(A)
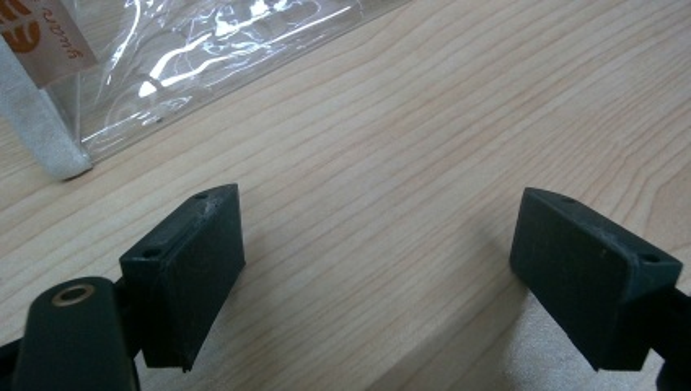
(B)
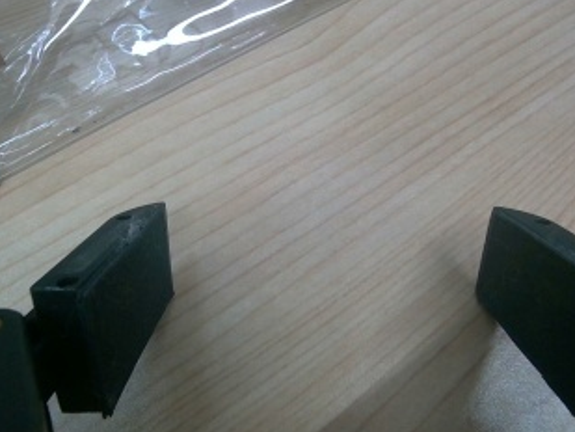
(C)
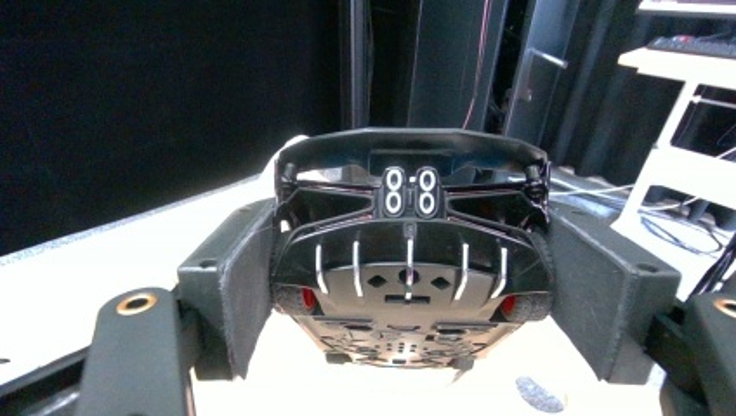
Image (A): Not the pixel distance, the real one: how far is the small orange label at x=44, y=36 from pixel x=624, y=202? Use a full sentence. A string stretched from the small orange label at x=44, y=36 to pixel x=624, y=202 would measure 17.2 centimetres.
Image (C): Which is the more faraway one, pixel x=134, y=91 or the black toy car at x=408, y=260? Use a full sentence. Looking at pixel x=134, y=91 and the black toy car at x=408, y=260, the one further back is pixel x=134, y=91.
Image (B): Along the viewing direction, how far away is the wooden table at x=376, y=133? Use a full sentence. The wooden table at x=376, y=133 sits 12.4 centimetres from the camera.
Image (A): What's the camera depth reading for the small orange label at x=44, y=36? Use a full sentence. The range from the camera to the small orange label at x=44, y=36 is 9.1 centimetres.
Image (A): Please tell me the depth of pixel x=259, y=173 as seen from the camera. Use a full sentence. Pixel x=259, y=173 has a depth from the camera of 11.6 centimetres.
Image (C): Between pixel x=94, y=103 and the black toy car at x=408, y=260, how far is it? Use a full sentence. The straight-line distance between the black toy car at x=408, y=260 and pixel x=94, y=103 is 130.9 centimetres.
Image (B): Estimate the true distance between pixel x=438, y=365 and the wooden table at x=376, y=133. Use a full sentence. The Euclidean distance from pixel x=438, y=365 to the wooden table at x=376, y=133 measures 6.8 centimetres.
